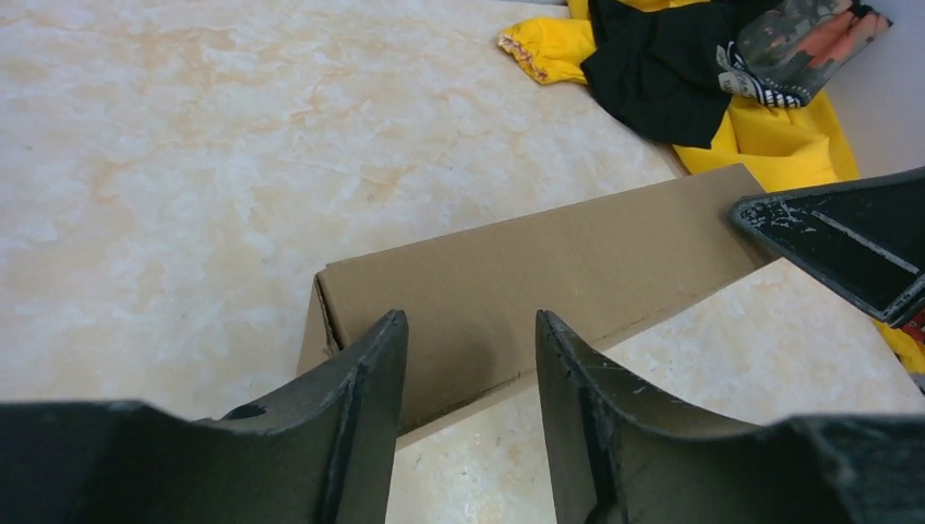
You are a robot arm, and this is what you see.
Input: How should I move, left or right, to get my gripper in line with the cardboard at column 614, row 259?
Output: It's right for the cardboard at column 614, row 259.
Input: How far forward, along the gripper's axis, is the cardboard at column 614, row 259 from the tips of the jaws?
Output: Around 53 millimetres to go.
